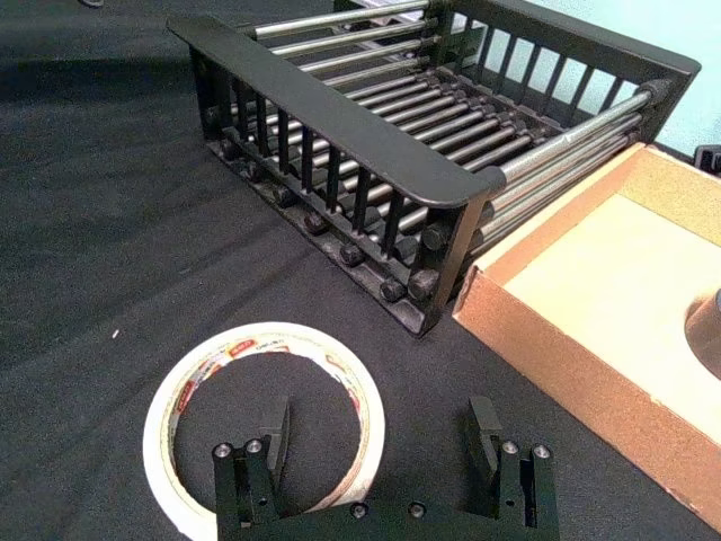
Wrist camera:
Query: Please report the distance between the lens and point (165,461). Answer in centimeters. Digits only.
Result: 15.8
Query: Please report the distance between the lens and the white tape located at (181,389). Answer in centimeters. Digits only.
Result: 18.2
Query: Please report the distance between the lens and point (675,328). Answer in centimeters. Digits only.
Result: 24.1
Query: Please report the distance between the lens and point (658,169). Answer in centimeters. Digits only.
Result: 30.6
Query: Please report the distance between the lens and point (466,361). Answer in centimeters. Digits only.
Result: 21.4
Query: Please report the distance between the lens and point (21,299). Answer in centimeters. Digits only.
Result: 21.4
